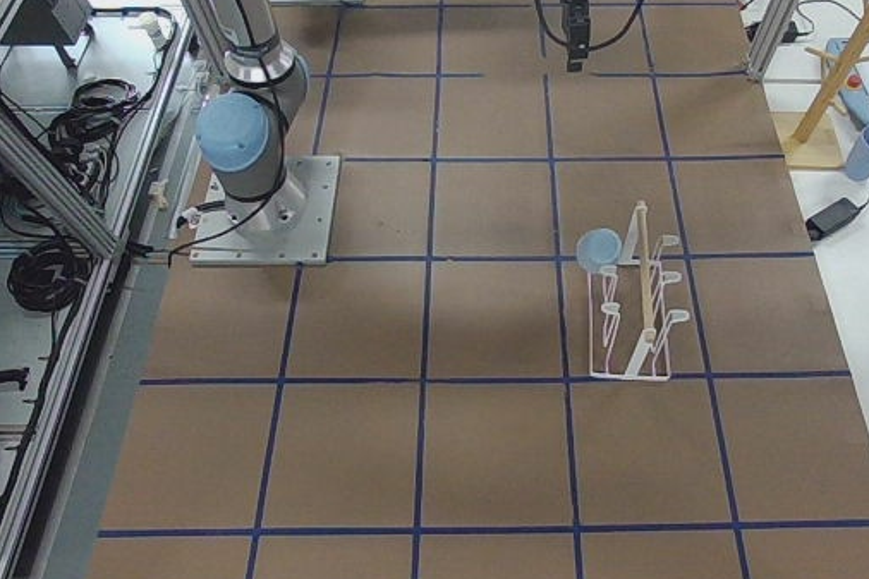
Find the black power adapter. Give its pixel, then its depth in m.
(830, 219), 1.285 m
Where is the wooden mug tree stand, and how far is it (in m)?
(816, 136), 1.400 m
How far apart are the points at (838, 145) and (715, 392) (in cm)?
72.3
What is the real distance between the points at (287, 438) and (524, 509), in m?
0.391
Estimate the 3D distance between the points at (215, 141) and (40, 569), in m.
1.389
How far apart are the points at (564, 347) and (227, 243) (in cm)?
65.0
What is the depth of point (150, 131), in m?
2.214
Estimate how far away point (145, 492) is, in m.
0.974
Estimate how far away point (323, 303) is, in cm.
113.6
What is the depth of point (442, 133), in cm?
133.8
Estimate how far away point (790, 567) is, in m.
0.913
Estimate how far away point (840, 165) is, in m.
1.368
